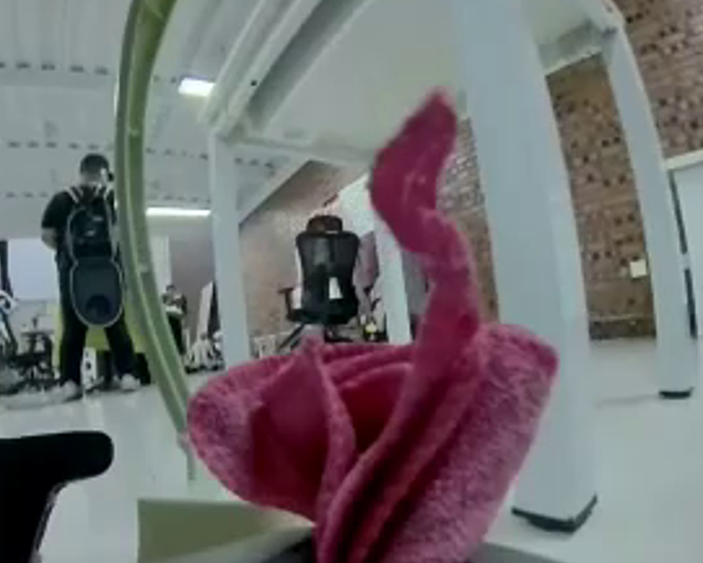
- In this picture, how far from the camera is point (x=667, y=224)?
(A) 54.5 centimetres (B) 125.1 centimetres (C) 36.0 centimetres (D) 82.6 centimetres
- (A)
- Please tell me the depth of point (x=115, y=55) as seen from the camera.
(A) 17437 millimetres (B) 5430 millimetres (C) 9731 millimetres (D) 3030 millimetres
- (D)
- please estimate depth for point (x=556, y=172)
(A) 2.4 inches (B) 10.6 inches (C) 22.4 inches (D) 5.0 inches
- (B)
